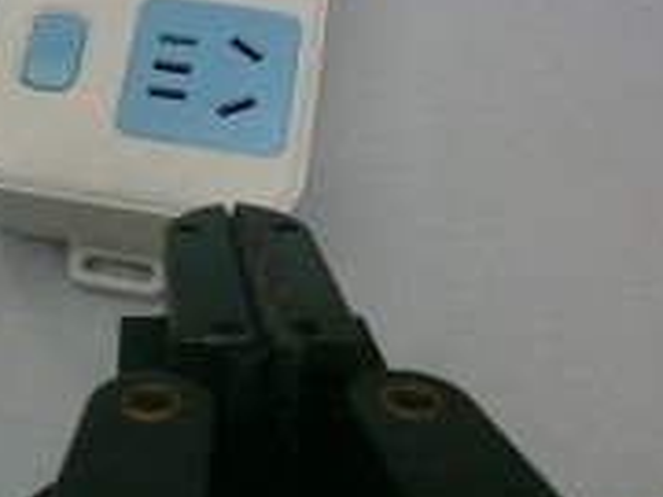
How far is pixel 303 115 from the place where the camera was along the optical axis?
162 millimetres

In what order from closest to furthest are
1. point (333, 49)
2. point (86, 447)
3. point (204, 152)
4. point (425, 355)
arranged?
point (86, 447), point (204, 152), point (425, 355), point (333, 49)

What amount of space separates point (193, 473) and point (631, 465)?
0.457 feet

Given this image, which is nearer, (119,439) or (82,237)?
(119,439)

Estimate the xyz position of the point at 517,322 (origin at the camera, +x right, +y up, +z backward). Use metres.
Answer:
(0.039, -0.016, -0.187)

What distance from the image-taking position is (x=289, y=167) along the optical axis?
0.516ft

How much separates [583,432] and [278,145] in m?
0.09

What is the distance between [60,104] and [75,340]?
0.05 m

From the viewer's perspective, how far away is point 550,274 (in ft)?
0.63

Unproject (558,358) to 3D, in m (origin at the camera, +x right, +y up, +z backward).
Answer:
(0.047, -0.023, -0.185)

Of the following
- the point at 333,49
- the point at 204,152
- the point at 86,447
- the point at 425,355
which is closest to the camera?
the point at 86,447

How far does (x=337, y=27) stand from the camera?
205 mm

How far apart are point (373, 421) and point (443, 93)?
14.4 centimetres

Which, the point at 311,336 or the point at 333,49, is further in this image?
the point at 333,49

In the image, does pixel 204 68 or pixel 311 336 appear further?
pixel 204 68

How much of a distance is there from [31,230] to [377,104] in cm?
8.9

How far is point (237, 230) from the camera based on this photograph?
11.6 cm

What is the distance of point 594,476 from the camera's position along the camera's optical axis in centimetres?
17.8

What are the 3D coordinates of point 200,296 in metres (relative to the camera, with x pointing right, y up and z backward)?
(-0.015, -0.005, -0.089)

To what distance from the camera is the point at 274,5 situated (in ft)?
0.56

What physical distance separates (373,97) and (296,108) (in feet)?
0.14

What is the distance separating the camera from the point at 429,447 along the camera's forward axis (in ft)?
0.23

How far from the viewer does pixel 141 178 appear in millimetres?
151
